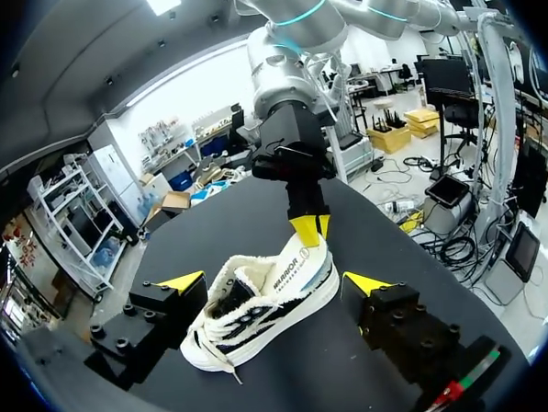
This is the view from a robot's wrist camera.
* **true distance pixel (415,128) to pixel (130,137):** 5.8 metres
* **pixel (404,203) camera depth:** 1.2 metres
* **distance from pixel (404,203) to pixel (294,111):** 1.4 metres
* **pixel (130,137) depth (from camera):** 3.7 metres
* **spatial distance pixel (346,180) to pixel (220,125):** 3.5 metres
* **larger camera distance pixel (343,188) or pixel (294,111):** pixel (343,188)
* **additional distance pixel (220,125) beyond pixel (346,180):** 2.4 metres
* **camera range to pixel (415,128):** 1.9 metres
